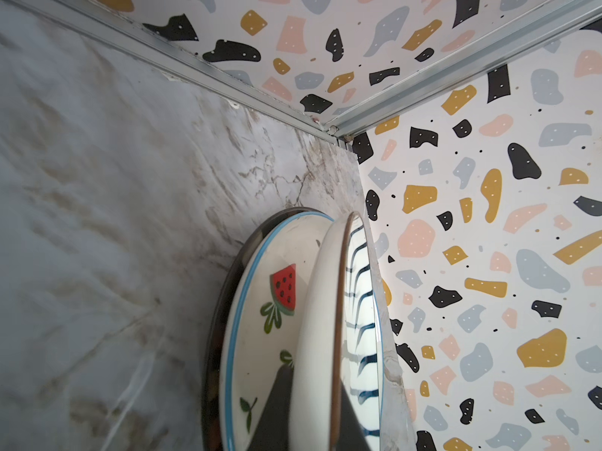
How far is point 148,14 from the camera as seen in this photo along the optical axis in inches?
8.13

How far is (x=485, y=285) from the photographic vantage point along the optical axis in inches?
14.05

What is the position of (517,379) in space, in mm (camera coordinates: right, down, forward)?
(306, 203, 341)

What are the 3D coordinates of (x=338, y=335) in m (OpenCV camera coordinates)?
(0.010, 0.028, 0.067)

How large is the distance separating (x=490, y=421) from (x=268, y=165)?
1.550 feet

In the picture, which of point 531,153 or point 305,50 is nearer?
point 305,50

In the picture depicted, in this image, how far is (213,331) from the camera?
123 mm

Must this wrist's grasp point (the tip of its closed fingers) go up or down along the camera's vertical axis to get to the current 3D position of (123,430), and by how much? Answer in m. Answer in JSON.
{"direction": "down", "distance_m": 0.029}

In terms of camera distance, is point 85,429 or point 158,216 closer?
point 85,429

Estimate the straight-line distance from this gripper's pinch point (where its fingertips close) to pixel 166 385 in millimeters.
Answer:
79

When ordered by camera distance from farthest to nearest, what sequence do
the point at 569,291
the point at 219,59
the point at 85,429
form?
the point at 569,291 → the point at 219,59 → the point at 85,429

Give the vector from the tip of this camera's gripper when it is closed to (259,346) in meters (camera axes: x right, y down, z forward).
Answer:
(-0.026, 0.013, 0.058)

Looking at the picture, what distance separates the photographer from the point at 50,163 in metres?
0.111

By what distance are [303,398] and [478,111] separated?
1.387 feet

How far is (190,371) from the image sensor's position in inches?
5.37

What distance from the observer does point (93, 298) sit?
111mm

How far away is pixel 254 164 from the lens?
21.3 cm

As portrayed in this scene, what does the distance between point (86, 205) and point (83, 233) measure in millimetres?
12

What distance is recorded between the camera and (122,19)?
0.661 ft

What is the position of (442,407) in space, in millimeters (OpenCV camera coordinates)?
(233, 280, 397)

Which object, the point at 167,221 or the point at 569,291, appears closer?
the point at 167,221

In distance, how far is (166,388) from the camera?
0.411 ft

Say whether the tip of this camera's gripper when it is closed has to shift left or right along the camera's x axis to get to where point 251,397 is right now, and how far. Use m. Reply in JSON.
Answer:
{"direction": "left", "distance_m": 0.029}

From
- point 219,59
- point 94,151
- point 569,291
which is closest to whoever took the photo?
point 94,151

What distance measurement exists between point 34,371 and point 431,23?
400mm

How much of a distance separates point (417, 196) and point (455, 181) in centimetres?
5.4

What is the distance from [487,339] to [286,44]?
44.7 centimetres
